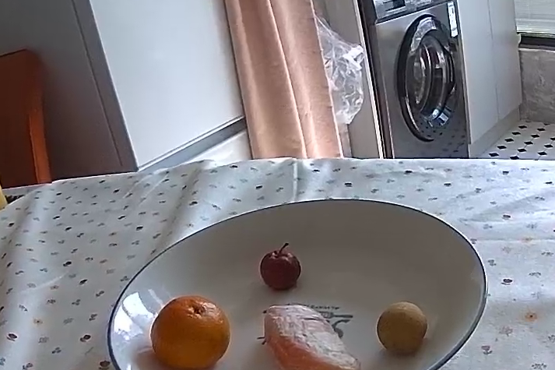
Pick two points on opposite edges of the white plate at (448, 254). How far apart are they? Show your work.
Real span ≈ 20.1 cm
Edge pixels: (115, 365), (483, 267)
Span in the image = √((483 - 115)² + (365 - 267)²) = 381 px
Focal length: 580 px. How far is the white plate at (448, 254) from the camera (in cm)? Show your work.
Distance = focal length × real span / span in the image = 580 × 20.1 / 381 = 30.6 cm
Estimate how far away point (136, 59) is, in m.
1.118
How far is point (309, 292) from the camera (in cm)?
36.9
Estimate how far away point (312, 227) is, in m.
0.395
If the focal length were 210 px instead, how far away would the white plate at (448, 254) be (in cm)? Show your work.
Distance = focal length × real span / span in the image = 210 × 20.1 / 381 = 11.1 cm
